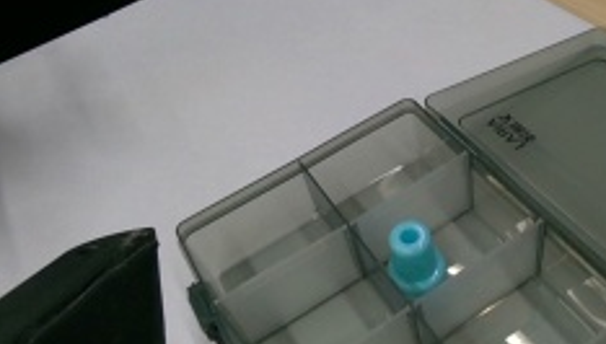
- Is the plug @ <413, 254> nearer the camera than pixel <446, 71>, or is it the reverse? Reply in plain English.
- The nearer to the camera, of the plug @ <413, 254> and pixel <446, 71>, is the plug @ <413, 254>.
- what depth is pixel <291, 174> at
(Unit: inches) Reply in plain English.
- The estimated depth of pixel <291, 174> from the camera is 10.7in.
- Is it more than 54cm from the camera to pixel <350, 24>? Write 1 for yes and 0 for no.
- 0
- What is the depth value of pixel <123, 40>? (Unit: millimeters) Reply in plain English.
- The z-distance from the camera to pixel <123, 40> is 469mm.
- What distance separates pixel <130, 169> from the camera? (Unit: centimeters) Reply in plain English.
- Pixel <130, 169> has a depth from the camera of 36.4cm.
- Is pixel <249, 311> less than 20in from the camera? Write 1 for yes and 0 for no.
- 1
